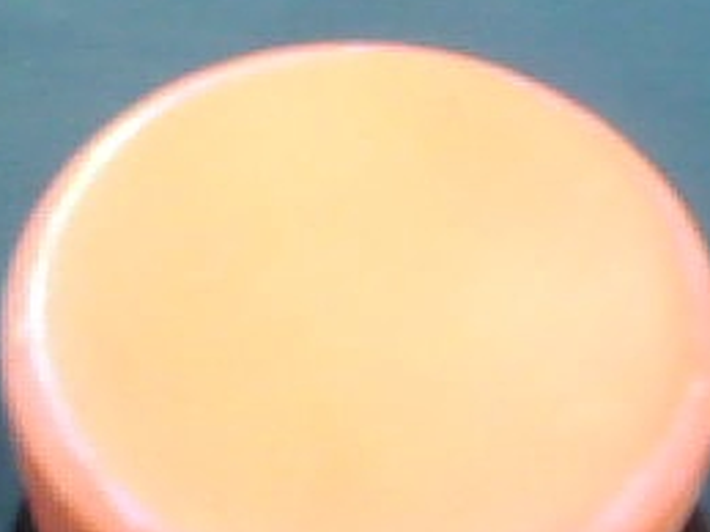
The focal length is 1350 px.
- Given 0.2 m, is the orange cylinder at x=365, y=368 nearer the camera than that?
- yes
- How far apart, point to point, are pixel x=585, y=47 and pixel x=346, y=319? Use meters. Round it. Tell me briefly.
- Best guess: 0.52 m.
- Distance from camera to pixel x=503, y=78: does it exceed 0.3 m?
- no
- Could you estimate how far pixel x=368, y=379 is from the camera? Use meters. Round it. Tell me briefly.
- Approximately 0.09 m.
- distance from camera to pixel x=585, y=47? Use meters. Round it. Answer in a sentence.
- The depth is 0.59 m.
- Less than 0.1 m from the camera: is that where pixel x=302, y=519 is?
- yes
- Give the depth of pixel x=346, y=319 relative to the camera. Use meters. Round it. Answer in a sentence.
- The depth is 0.09 m.
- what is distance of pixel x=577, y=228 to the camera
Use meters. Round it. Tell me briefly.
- Approximately 0.10 m.
